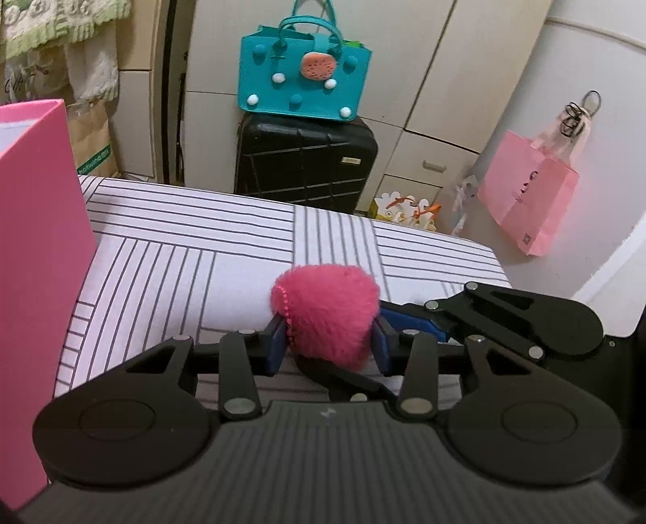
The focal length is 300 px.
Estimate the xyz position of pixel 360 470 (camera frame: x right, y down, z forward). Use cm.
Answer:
(0.6, 3.7, 4.0)

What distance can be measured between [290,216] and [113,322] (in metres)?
0.159

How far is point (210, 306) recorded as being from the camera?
170mm

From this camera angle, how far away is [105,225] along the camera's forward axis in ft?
0.599

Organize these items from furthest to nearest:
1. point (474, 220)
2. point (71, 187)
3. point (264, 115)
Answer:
point (474, 220), point (264, 115), point (71, 187)

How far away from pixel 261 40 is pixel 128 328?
24.76 inches

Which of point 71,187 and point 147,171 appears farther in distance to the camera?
point 147,171

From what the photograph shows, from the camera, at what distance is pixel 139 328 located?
0.145 metres

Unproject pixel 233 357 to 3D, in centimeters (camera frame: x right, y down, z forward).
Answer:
(-2.9, 3.4, 8.6)

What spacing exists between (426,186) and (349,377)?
1087 millimetres

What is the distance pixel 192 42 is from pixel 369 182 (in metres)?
0.760

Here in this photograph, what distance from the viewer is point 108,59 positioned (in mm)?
633

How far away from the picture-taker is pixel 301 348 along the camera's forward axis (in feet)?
0.461

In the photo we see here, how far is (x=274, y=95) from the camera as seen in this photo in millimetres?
637

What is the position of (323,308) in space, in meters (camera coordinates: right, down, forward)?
(-0.001, 0.028, 0.137)

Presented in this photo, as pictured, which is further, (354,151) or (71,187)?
(354,151)

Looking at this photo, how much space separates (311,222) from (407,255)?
0.285 feet

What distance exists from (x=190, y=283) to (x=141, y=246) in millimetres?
50

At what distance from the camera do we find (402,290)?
0.224 metres

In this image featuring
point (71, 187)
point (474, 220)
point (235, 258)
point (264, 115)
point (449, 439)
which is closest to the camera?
point (449, 439)

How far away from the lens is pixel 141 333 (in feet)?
0.470

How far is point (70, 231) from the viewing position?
12.7 cm

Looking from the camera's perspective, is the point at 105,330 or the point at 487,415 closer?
the point at 487,415
